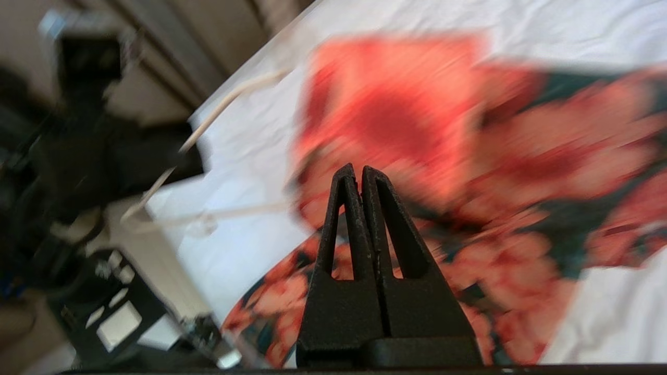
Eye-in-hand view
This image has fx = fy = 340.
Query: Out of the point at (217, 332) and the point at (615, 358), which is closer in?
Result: The point at (615, 358).
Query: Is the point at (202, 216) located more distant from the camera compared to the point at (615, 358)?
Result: Yes.
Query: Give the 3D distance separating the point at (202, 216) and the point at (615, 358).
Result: 707 millimetres.
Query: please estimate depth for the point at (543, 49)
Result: 663 millimetres.
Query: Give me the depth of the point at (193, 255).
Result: 673 millimetres.
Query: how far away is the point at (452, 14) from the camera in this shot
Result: 748 millimetres.
